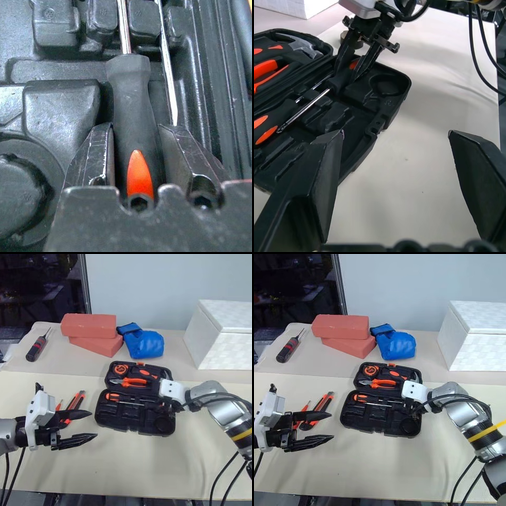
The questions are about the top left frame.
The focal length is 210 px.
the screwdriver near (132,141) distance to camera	8.5 centimeters
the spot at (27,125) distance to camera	8.2 centimeters
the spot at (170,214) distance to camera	4.9 centimeters
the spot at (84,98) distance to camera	9.3 centimeters
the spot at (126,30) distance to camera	10.3 centimeters
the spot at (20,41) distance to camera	10.4 centimeters
